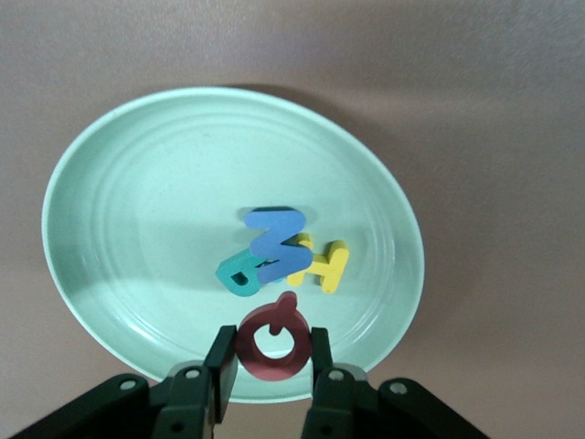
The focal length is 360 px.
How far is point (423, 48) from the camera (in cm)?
15.4
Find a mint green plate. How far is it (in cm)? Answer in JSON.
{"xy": [151, 192], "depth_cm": 19.1}
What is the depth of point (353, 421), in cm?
9.0
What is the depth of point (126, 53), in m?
0.162
